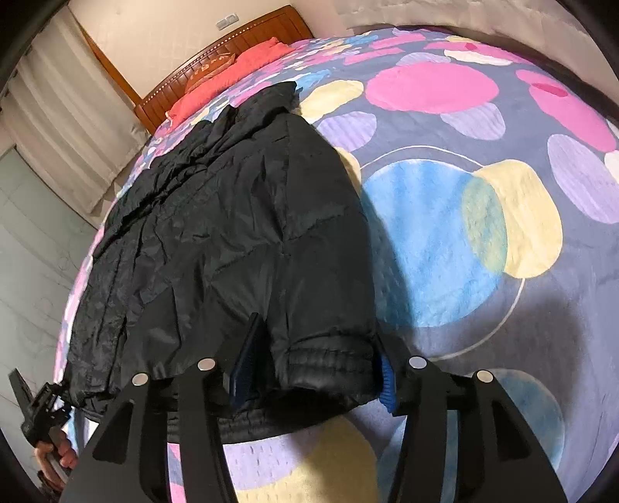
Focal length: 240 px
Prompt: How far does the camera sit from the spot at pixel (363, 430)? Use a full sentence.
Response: The z-distance from the camera to the spot at pixel (363, 430) is 0.086 m.

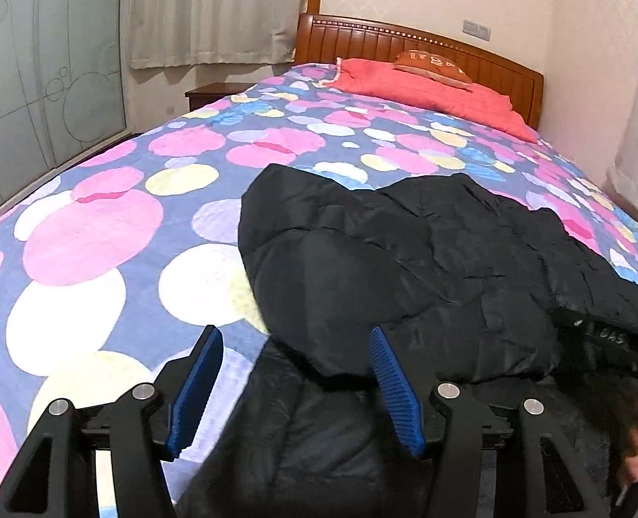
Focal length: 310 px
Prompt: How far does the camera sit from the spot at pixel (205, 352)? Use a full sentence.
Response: The z-distance from the camera to the spot at pixel (205, 352) is 0.093 m.

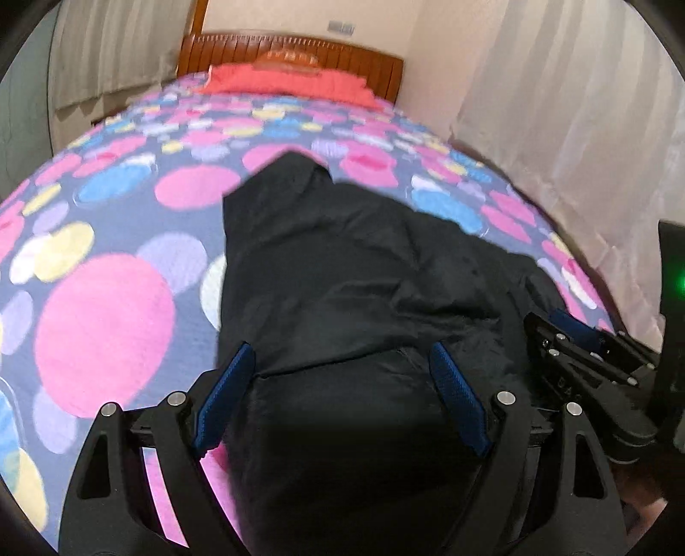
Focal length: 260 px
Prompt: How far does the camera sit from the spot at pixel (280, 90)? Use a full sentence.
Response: The z-distance from the camera to the spot at pixel (280, 90) is 0.981 m.

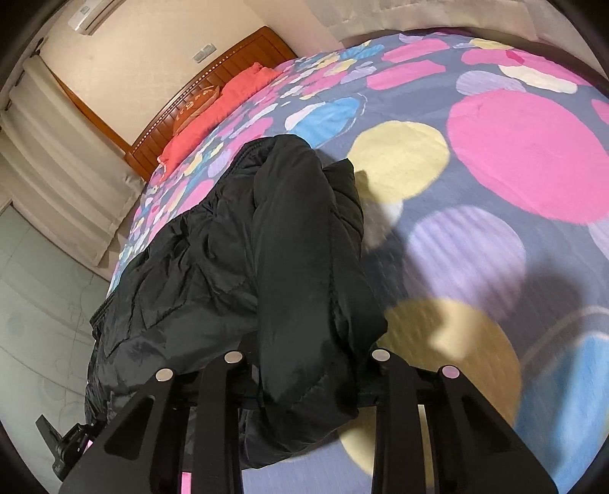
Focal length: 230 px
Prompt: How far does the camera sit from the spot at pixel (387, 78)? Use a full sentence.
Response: The z-distance from the camera to the spot at pixel (387, 78) is 0.271 m.

